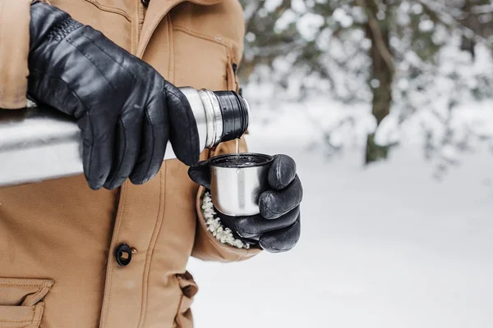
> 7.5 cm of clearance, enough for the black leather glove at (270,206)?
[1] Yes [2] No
[2] No
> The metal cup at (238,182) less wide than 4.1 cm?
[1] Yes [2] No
[2] No
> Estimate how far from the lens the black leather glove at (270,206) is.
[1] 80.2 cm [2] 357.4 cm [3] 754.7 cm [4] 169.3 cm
[1] 80.2 cm
